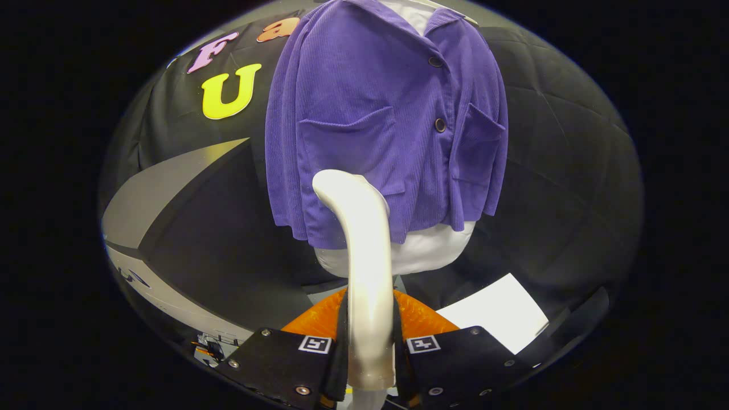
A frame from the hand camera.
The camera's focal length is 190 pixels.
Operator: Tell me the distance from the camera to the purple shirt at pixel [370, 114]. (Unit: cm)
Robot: 20
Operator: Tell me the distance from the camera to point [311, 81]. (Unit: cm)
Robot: 17
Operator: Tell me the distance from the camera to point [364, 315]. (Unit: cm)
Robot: 10
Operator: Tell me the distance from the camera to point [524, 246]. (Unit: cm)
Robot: 53
